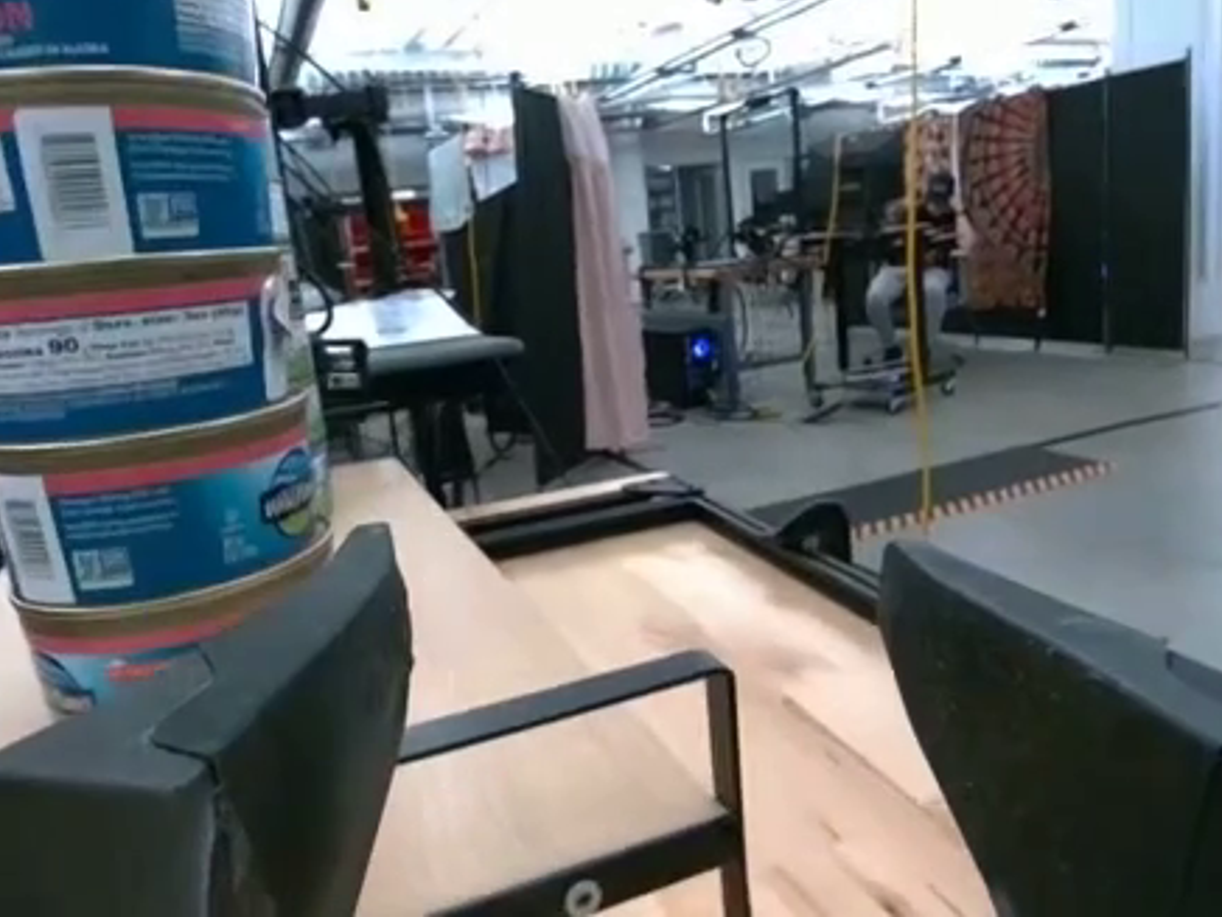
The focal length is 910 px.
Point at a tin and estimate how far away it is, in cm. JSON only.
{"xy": [88, 164], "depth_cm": 20.0}
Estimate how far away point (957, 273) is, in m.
6.205
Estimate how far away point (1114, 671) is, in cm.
7.1
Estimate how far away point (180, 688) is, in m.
0.067
